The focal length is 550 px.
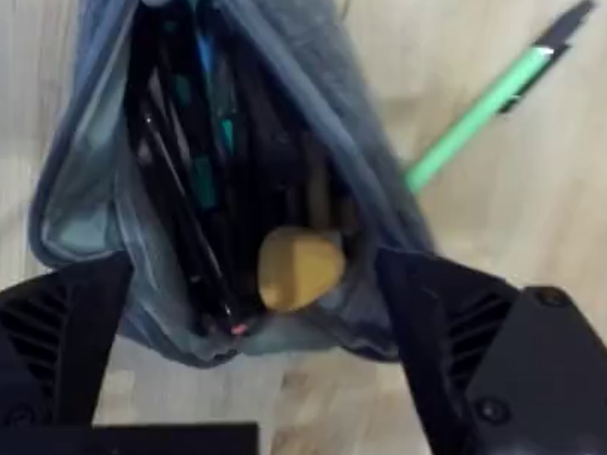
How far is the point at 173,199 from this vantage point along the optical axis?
22.8 cm

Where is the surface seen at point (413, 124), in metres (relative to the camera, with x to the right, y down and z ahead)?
(0.054, -0.051, 0.277)

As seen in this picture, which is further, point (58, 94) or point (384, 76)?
point (384, 76)

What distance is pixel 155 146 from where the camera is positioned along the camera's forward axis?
0.221 metres

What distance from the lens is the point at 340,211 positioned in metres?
0.240

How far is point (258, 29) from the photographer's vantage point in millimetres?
165

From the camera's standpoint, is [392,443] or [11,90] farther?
[392,443]

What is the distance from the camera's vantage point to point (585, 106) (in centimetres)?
29.2

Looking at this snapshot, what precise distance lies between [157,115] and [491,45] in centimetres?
16.6

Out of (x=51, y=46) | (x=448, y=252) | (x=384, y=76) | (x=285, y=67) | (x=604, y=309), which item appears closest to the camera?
(x=285, y=67)

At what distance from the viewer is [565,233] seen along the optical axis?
12.04 inches

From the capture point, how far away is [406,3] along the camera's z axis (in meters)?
0.263

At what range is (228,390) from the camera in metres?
0.289

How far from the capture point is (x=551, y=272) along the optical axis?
309 mm

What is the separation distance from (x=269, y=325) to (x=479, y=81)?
6.22 inches

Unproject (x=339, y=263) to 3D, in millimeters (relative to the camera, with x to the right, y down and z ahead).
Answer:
(15, 16, 241)

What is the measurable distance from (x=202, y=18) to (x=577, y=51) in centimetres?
18.9

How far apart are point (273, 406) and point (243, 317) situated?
0.078 metres

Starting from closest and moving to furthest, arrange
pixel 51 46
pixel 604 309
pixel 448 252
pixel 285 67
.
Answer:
1. pixel 285 67
2. pixel 51 46
3. pixel 448 252
4. pixel 604 309

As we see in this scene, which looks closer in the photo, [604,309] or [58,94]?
[58,94]

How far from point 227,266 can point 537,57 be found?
17.8 cm

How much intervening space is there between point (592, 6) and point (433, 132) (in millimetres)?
95

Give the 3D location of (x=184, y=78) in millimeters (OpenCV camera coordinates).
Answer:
(-48, -61, 217)
